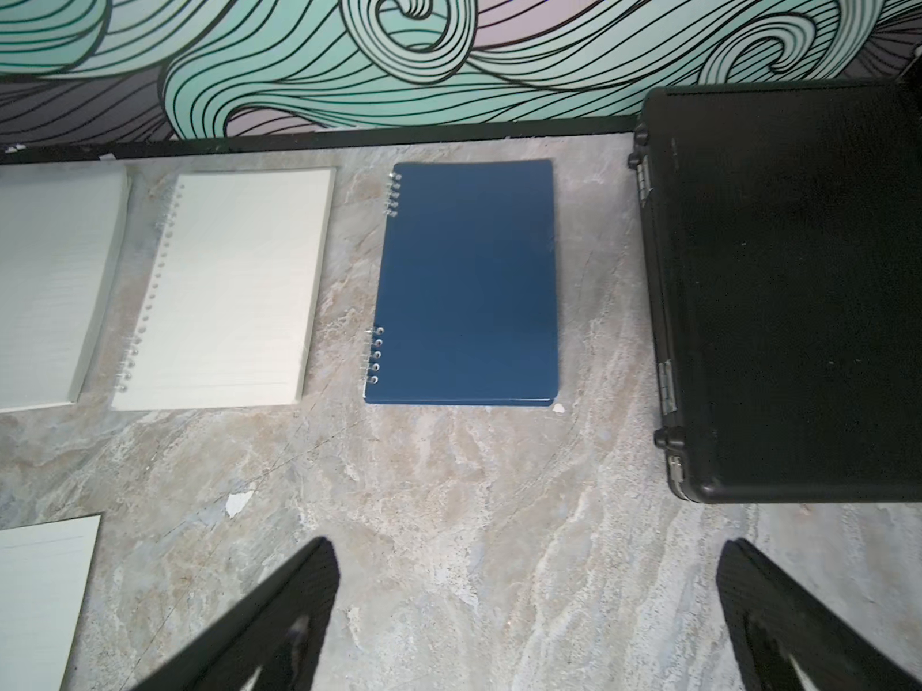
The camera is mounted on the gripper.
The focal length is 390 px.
The side offset from the fingertips to the small paper scrap at (238, 502) works out to 8 inches left.
Counting only the direction the gripper points, the flat black hard case at (826, 287) is ahead of the jaw tips by 7 inches.
The TCP must translate sideways to align with the flat black hard case at (826, 287), by 8 inches right.
The along-axis distance from the fingertips to the small paper scrap at (238, 502) works out to 6 inches.
